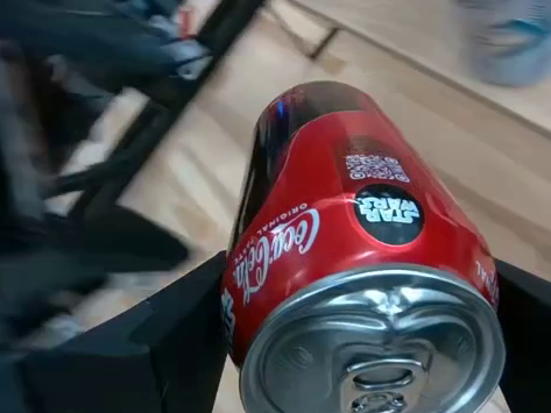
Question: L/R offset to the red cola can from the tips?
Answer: Probably 0.5 centimeters left.

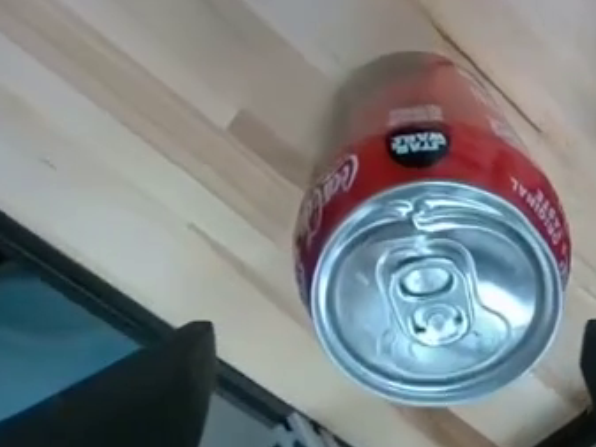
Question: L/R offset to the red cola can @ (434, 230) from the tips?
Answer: Probably 0.5 centimeters right.

